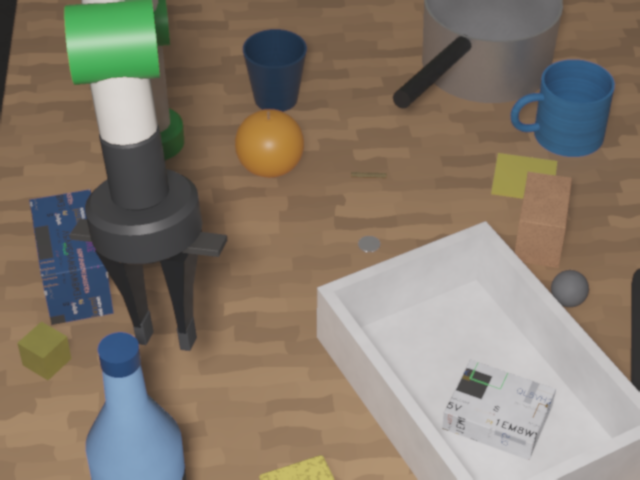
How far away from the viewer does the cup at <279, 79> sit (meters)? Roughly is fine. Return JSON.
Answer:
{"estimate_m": 1.6}
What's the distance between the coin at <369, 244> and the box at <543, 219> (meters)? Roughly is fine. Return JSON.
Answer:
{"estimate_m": 0.2}
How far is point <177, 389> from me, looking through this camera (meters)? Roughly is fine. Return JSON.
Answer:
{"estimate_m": 1.3}
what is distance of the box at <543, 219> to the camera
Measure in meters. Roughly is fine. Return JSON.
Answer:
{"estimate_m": 1.4}
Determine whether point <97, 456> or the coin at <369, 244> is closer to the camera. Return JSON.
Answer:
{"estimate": "point <97, 456>"}
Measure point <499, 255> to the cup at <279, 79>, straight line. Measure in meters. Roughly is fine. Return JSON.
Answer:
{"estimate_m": 0.4}
